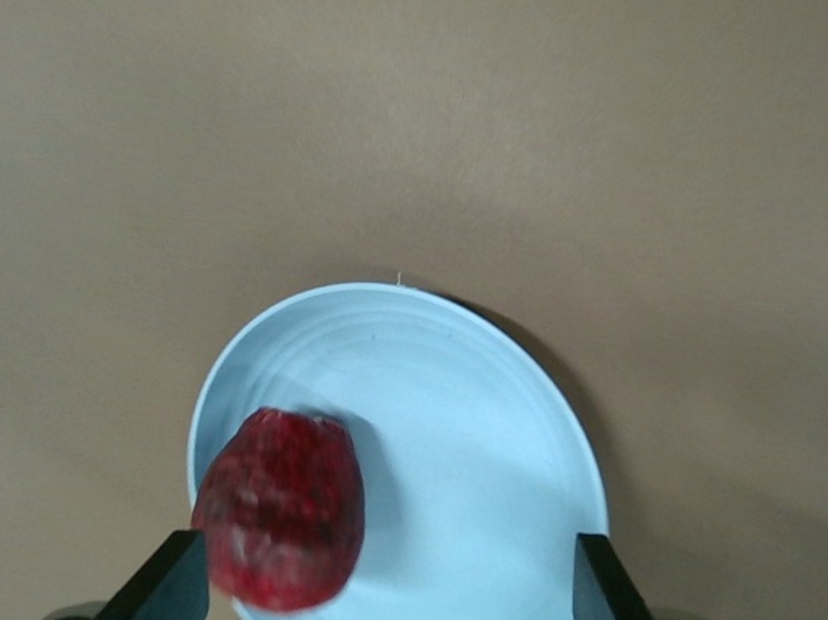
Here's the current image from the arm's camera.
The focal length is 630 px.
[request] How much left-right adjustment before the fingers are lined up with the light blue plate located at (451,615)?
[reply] right: 2.0 cm
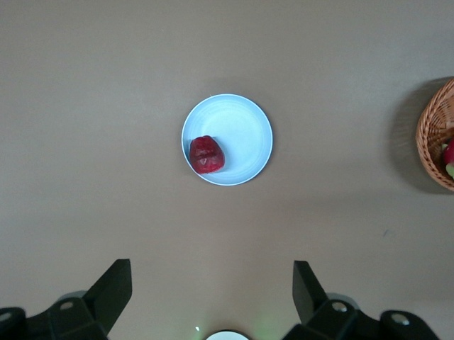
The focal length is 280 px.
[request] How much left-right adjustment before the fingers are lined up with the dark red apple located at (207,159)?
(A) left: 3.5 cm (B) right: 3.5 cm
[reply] A
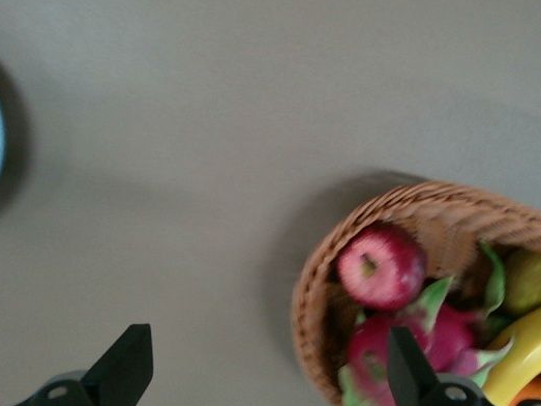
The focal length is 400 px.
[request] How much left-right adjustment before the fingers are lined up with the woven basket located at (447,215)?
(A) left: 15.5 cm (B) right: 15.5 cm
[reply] B
